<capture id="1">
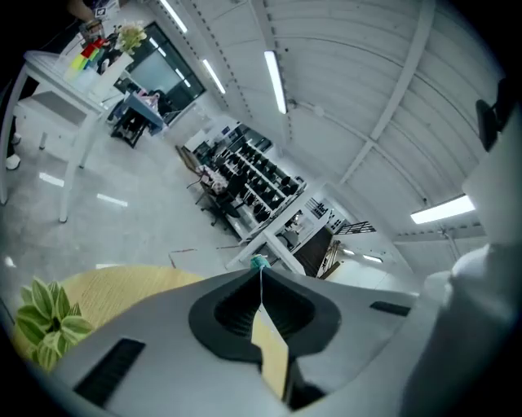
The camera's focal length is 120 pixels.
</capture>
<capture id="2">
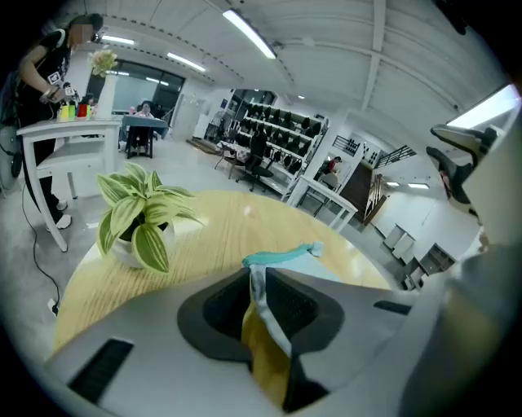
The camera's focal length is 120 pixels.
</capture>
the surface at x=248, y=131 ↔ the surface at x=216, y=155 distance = 1.60 m
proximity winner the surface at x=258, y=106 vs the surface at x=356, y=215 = the surface at x=258, y=106
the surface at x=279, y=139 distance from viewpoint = 2.47 m
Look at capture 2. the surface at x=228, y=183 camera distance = 2.28 m
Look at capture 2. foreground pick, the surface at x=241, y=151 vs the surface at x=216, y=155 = the surface at x=241, y=151
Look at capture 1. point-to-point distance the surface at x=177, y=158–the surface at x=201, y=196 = 2.17 m
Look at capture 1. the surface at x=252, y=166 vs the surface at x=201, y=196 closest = the surface at x=201, y=196
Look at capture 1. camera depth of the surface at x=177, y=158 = 3.31 m
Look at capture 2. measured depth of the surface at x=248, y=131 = 2.78 m
